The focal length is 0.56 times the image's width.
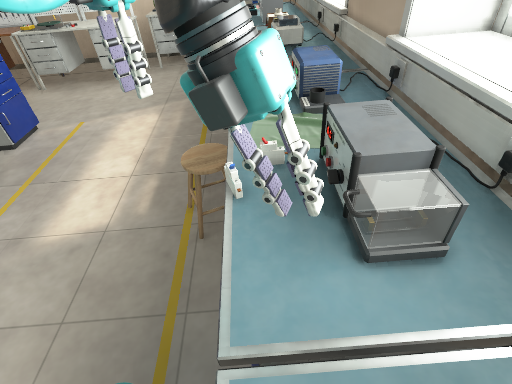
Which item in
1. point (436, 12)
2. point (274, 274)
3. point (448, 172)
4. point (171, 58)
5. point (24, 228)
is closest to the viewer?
point (274, 274)

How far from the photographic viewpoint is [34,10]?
5.81 inches

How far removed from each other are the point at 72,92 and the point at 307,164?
4668mm

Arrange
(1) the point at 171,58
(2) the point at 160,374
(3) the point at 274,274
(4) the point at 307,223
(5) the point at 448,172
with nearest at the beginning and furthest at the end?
(3) the point at 274,274
(4) the point at 307,223
(5) the point at 448,172
(2) the point at 160,374
(1) the point at 171,58

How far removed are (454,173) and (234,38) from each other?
72.1cm

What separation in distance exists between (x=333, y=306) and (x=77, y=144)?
3.033 meters

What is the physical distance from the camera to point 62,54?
12.784 ft

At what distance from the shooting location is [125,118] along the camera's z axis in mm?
3202

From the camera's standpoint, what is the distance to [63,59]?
3910 millimetres

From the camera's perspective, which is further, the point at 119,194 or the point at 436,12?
the point at 119,194

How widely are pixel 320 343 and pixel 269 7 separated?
2.470 m

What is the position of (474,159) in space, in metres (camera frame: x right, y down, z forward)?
(0.613, -0.091, 0.825)

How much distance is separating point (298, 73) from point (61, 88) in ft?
14.261

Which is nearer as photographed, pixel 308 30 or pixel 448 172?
pixel 448 172

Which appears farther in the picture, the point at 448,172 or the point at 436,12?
the point at 436,12

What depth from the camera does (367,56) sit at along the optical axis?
1371 mm

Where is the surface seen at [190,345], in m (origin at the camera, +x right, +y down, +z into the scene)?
(-0.287, 0.673, 1.291)

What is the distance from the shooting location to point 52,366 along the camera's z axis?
126.2 centimetres

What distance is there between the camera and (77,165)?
2516 mm

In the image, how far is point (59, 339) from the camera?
4.433 feet

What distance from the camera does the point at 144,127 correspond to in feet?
9.839

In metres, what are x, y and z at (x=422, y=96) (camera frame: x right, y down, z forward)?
(0.544, -0.312, 0.962)

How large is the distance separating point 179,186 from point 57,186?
38.76 inches
